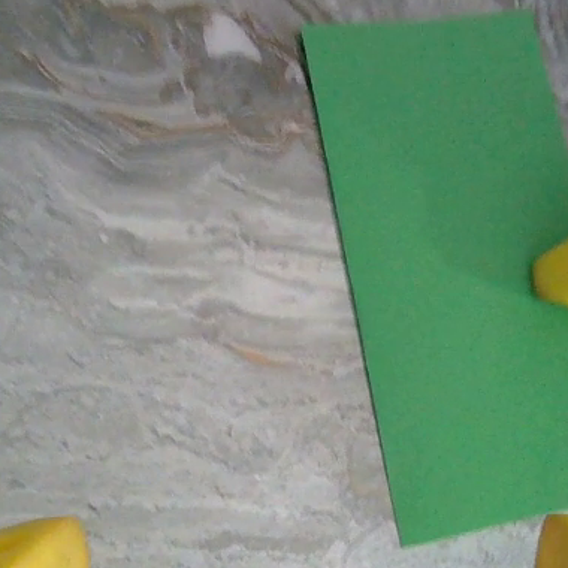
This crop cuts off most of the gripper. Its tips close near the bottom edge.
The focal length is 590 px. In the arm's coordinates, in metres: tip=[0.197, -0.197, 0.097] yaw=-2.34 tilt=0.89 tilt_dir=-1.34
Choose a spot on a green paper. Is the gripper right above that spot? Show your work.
Green paper: at (505, 411)
Going straight down, the gripper lands at: (142, 523)
Offset right in the picture ≈ 0.129 m
Offset up in the picture ≈ 0.038 m
Picture right, in the arm's axes = (cos(yaw), sin(yaw)) = (cos(-2.34), sin(-2.34)) = (-0.696, -0.718)
Picture up, in the arm's axes = (-sin(yaw), cos(yaw)) = (0.718, -0.696)
Move = offset right · picture right + offset up · picture up = 0.129 · (-0.696, -0.718) + 0.038 · (0.718, -0.696) = (-0.062, -0.119) m
Goal = tip + move = (0.197, -0.197) + (-0.062, -0.119) = (0.135, -0.316) m
Distance to move = √((-0.062)² + (-0.119)²) = 0.134 m
Lined up (within 0.02 m)? 0.134 ≥ 0.02, so no
